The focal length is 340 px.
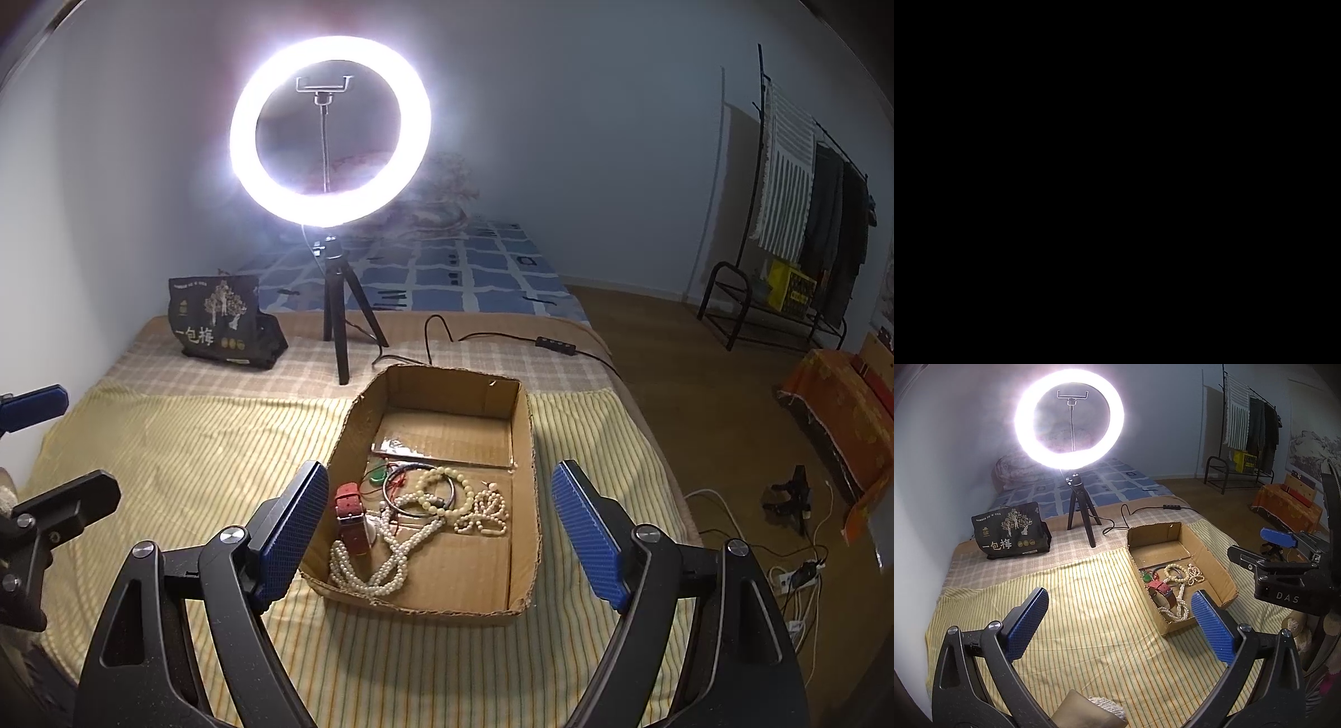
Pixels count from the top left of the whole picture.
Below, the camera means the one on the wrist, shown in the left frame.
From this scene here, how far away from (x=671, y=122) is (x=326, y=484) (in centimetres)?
207.2

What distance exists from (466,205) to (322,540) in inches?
43.93

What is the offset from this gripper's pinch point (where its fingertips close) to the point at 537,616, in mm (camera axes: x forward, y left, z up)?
(95, -80, -165)

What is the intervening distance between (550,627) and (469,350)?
0.416 m

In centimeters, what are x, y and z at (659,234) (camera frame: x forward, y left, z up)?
(150.0, -121.4, 75.4)

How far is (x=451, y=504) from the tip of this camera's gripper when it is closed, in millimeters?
209

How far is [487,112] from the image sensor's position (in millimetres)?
1244

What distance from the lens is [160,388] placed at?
17.13 inches

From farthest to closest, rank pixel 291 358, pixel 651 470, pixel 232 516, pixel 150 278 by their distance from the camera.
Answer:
pixel 150 278, pixel 291 358, pixel 651 470, pixel 232 516

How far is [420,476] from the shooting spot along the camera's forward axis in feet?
1.134

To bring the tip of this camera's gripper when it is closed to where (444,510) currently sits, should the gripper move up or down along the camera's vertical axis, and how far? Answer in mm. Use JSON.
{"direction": "down", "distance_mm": 90}

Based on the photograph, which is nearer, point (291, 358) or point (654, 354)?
point (291, 358)

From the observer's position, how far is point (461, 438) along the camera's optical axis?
0.383 metres

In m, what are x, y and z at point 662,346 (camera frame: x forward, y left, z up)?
(1.261, -0.966, 0.110)

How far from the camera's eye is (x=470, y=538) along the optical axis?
0.284m

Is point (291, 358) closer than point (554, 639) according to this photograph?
No

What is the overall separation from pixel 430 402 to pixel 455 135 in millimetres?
1448

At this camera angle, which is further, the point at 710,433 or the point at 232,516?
the point at 710,433

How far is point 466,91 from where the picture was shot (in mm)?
1184

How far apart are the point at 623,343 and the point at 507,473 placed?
116.4 centimetres

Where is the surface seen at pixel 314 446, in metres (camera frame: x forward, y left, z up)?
(0.375, 0.145, -0.086)

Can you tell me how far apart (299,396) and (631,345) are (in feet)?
4.239

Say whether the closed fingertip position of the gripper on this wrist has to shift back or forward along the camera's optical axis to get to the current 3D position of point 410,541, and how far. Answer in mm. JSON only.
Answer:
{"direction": "forward", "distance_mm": 143}

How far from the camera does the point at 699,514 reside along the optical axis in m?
0.608

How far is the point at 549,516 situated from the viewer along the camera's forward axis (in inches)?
12.16

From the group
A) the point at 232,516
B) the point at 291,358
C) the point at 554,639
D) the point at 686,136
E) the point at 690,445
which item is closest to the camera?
the point at 554,639

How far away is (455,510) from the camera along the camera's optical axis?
0.986 ft
